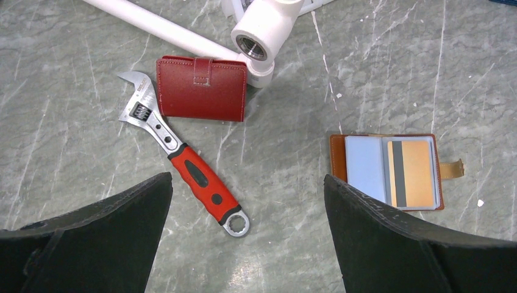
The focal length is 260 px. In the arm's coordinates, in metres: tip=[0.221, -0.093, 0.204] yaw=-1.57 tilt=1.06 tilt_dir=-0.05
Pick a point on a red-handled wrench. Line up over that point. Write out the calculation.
Red-handled wrench: at (141, 114)
Where the gripper would land: (239, 187)
Error right in the image ≈ -0.127 m
Error up in the image ≈ 0.089 m
Image right, in the arm's axes = (cos(yaw), sin(yaw)) = (cos(-1.57), sin(-1.57)) = (0.001, -1.000)
Image up, in the arm's axes = (-sin(yaw), cos(yaw)) = (1.000, 0.001)
Move = error right × image right + error up × image up = -0.127 × (0.001, -1.000) + 0.089 × (1.000, 0.001) = (0.089, 0.127) m
Goal = tip + move = (0.221, -0.093) + (0.089, 0.127) = (0.310, 0.034) m
Length of the move = √(0.089² + 0.127²) = 0.155 m
Already lined up (within 0.02 m)? 0.155 ≥ 0.02, so no
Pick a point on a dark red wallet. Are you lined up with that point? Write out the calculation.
Dark red wallet: at (202, 82)
Where the gripper would land: (239, 187)
Error right in the image ≈ -0.047 m
Error up in the image ≈ 0.118 m
Image right, in the arm's axes = (cos(yaw), sin(yaw)) = (cos(-1.57), sin(-1.57)) = (0.001, -1.000)
Image up, in the arm's axes = (-sin(yaw), cos(yaw)) = (1.000, 0.001)
Move = error right × image right + error up × image up = -0.047 × (0.001, -1.000) + 0.118 × (1.000, 0.001) = (0.118, 0.047) m
Goal = tip + move = (0.221, -0.093) + (0.118, 0.047) = (0.339, -0.046) m
Length of the move = √(0.118² + 0.047²) = 0.127 m
Lined up (within 0.02 m)? 0.127 ≥ 0.02, so no
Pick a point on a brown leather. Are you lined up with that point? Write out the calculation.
Brown leather: at (336, 140)
Where the gripper would land: (239, 187)
Error right in the image ≈ 0.120 m
Error up in the image ≈ 0.059 m
Image right, in the arm's axes = (cos(yaw), sin(yaw)) = (cos(-1.57), sin(-1.57)) = (0.001, -1.000)
Image up, in the arm's axes = (-sin(yaw), cos(yaw)) = (1.000, 0.001)
Move = error right × image right + error up × image up = 0.120 × (0.001, -1.000) + 0.059 × (1.000, 0.001) = (0.059, -0.120) m
Goal = tip + move = (0.221, -0.093) + (0.059, -0.120) = (0.280, -0.213) m
Length of the move = √(0.059² + (-0.120)²) = 0.134 m
Lined up (within 0.02 m)? 0.134 ≥ 0.02, so no
